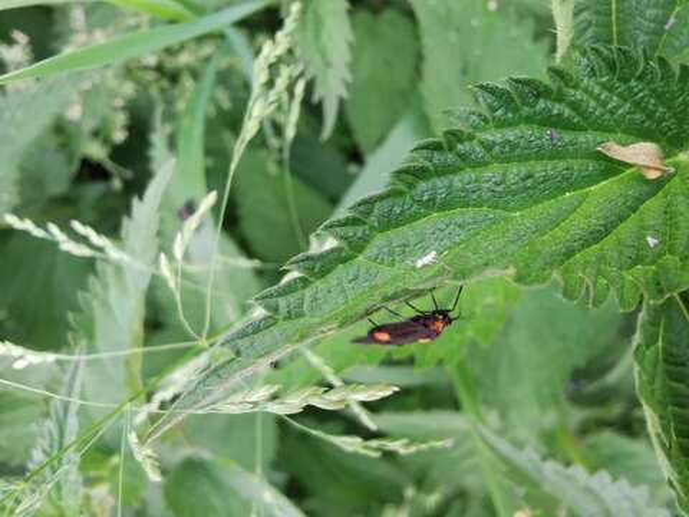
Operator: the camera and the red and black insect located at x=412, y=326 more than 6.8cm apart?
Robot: Yes
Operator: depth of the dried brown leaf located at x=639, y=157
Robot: Along the camera's viewing axis, the dried brown leaf located at x=639, y=157 is 15.0cm out.
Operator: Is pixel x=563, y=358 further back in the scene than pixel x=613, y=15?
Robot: Yes
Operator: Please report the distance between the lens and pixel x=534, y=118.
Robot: From the lens, pixel x=534, y=118 is about 15.0cm away.
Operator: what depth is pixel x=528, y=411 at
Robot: The distance from the camera to pixel x=528, y=411 is 23.7cm.
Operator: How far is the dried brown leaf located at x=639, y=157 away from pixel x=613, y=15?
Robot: Straight-line distance, the dried brown leaf located at x=639, y=157 to pixel x=613, y=15: 2.0cm.
